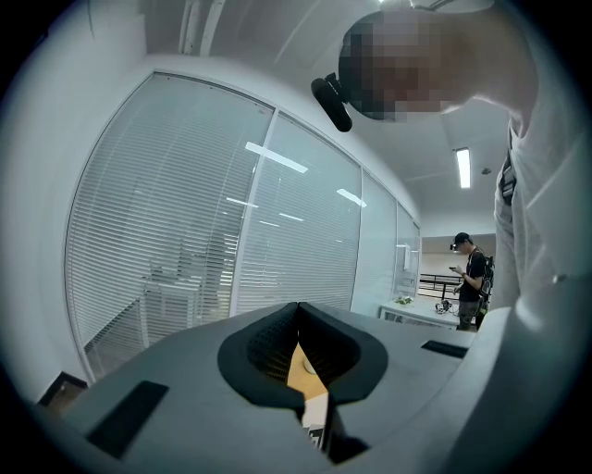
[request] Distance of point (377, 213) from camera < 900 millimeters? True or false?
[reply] False.
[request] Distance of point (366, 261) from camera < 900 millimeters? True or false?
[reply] False.
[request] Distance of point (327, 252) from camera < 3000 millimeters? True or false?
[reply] True.
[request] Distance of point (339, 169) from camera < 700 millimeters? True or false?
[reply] False.
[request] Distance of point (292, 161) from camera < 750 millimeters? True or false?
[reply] False.
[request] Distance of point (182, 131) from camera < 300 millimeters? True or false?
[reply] False.
